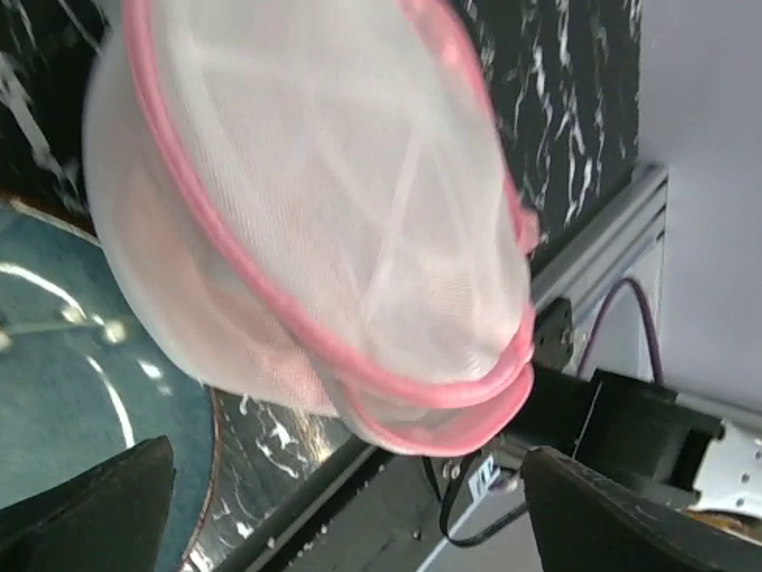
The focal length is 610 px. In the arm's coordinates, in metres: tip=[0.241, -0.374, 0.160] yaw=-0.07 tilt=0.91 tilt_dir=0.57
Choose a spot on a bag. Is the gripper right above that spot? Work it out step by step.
Bag: pixel (326, 215)
Spot straight below the gripper: (112, 339)
Offset right in the image ≈ 0.012 m
Offset up in the image ≈ 0.055 m
Image right, in the arm's axes = (cos(yaw), sin(yaw)) = (cos(-0.07), sin(-0.07)) = (0.998, -0.070)
Image up, in the arm's axes = (-sin(yaw), cos(yaw)) = (0.070, 0.998)
Move = offset right × image right + offset up × image up = 0.012 × (0.998, -0.070) + 0.055 × (0.070, 0.998) = (0.016, 0.054) m
Goal = tip + move = (0.241, -0.374) + (0.016, 0.054) = (0.257, -0.320) m
Length of the move = √(0.016² + 0.054²) = 0.056 m
Lined up (within 0.02 m)? 0.056 ≥ 0.02, so no
